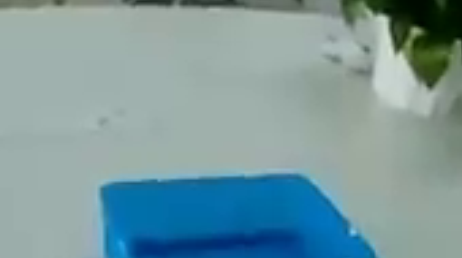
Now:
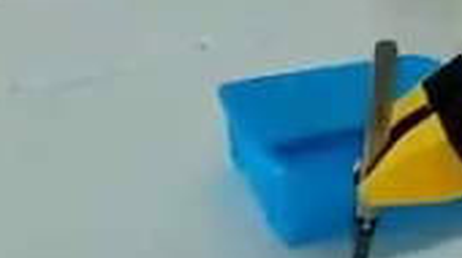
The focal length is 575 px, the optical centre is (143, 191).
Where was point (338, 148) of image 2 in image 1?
[207, 252]
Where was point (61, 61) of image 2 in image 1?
out of view
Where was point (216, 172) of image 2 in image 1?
out of view
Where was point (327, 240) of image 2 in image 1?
out of view
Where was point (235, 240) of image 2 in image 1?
out of view
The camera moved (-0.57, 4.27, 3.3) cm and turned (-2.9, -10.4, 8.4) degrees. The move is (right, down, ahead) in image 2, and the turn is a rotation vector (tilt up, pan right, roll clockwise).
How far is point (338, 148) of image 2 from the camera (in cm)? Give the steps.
In image 1: (207, 252)
Lens distortion: too large to triangulate
Depth by eye ~ 39.2 cm
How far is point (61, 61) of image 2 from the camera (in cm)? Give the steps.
In image 1: out of view, so can't triangulate
Depth by eye ~ 62.3 cm
